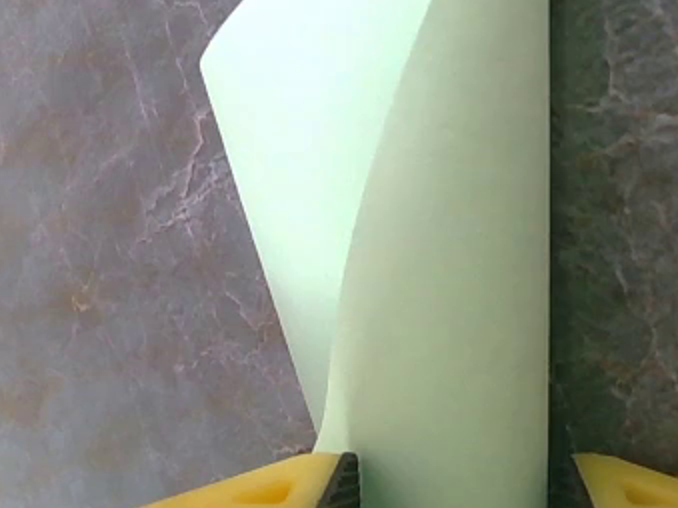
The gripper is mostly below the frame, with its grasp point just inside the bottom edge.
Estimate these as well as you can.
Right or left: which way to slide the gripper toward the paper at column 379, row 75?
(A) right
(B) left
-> (B)
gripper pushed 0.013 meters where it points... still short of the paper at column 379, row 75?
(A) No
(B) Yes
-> (B)
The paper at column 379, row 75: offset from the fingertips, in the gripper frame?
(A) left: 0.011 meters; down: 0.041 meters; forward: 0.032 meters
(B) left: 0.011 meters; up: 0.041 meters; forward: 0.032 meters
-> (B)
